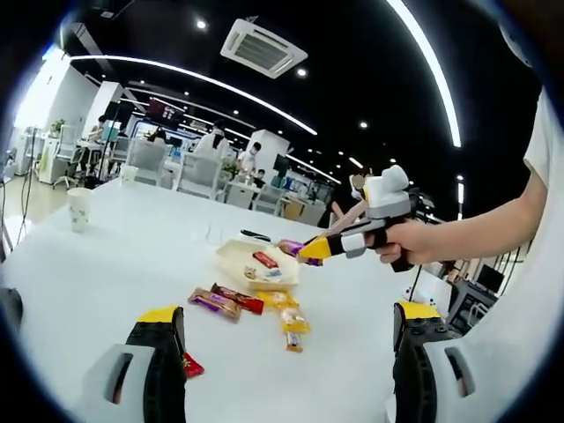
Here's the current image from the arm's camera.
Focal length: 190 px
Measured from the camera, pixel (245, 267) is 17 in away.
Pixel (152, 241) lies at a distance from pixel (189, 186) of about 63 in.
distance from pixel (437, 287) to pixel (168, 80) is roughly 241 in
Pixel (168, 80) sits 120 in from the camera.
As the crow flies, pixel (389, 235) to pixel (276, 141) is 217 in.
The camera's distance to pixel (437, 287) comes out to 35 in.
The distance between the lens and pixel (152, 241) is 14 in.
